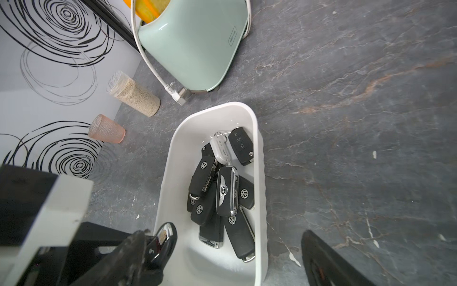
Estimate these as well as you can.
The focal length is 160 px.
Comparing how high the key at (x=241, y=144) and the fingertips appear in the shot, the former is higher.
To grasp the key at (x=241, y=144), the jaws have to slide right.
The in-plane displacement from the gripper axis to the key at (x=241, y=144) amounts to 2.8 cm to the right and 3.4 cm down.
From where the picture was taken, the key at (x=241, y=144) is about 26.6 cm away.
